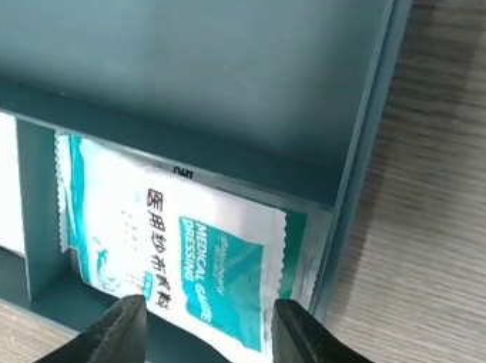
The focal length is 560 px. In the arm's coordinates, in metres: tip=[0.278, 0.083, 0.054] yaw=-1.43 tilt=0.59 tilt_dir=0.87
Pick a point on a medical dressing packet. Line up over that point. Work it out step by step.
Medical dressing packet: pixel (181, 258)
Going straight down, the gripper lands at: (237, 274)
Error right in the image ≈ -0.020 m
Error up in the image ≈ -0.001 m
Image right, in the arm's axes = (cos(yaw), sin(yaw)) = (cos(-1.43), sin(-1.43)) = (0.140, -0.990)
Image up, in the arm's axes = (-sin(yaw), cos(yaw)) = (0.990, 0.140)
Move = error right × image right + error up × image up = -0.020 × (0.140, -0.990) + (-0.001) × (0.990, 0.140) = (-0.004, 0.020) m
Target = tip + move = (0.278, 0.083) + (-0.004, 0.020) = (0.274, 0.103) m
Distance to move = √((-0.004)² + 0.020²) = 0.02040 m
Lined up before moving (within 0.02 m)? 0.02040 ≥ 0.02, so no
